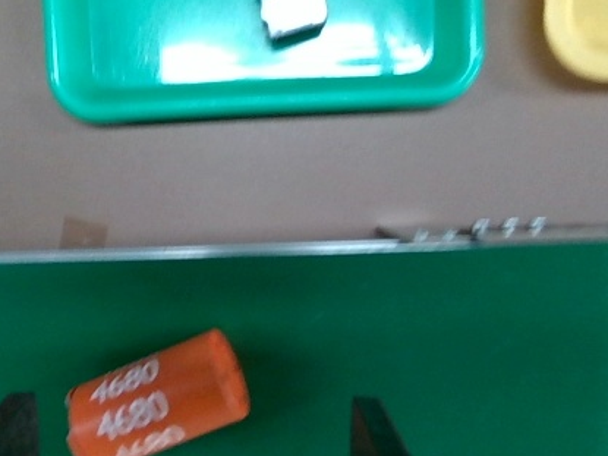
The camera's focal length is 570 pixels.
How much should the claw move across and up or down to aim at the green tray located at <153, 25> (centimeters)?
3.9 left and 15.0 up

how far till the fingertips are even with the green tray located at <153, 25>
(in centimeters) Leave out the unit.
20.6

